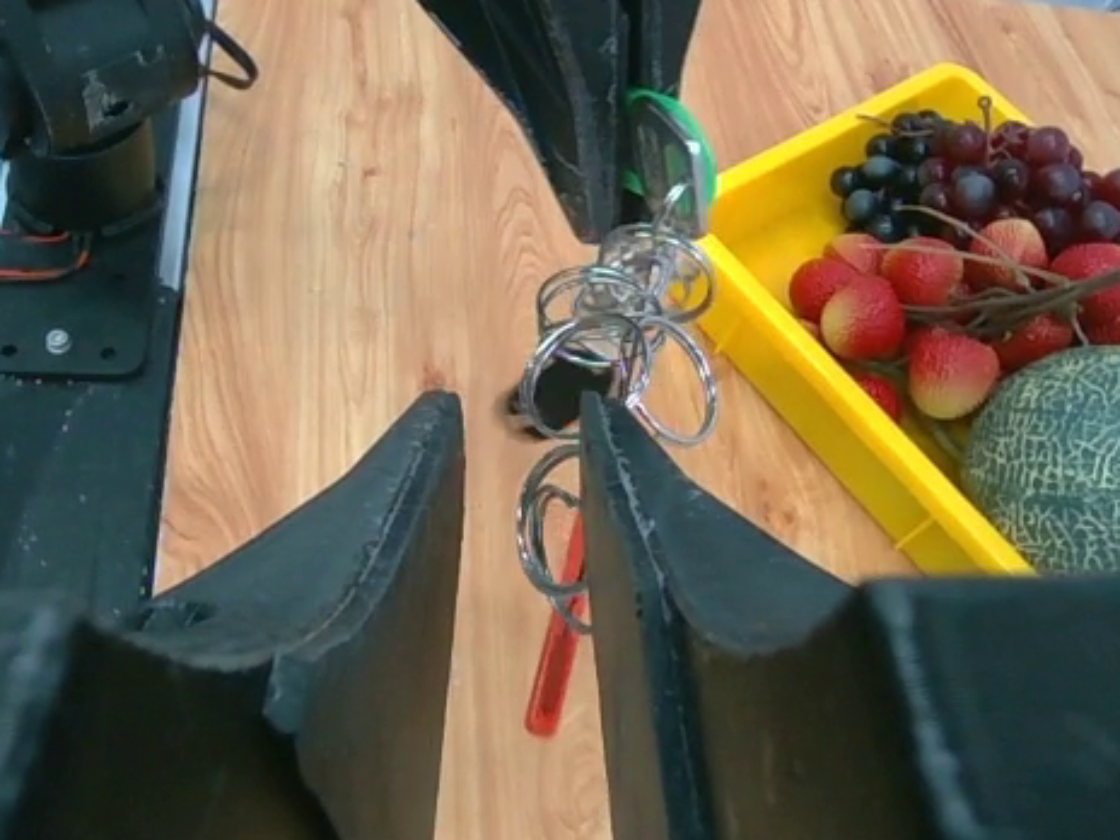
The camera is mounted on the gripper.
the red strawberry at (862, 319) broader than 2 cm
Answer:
Yes.
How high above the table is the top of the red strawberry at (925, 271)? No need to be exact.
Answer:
8 cm.
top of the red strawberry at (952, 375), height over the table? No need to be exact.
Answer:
8 cm.
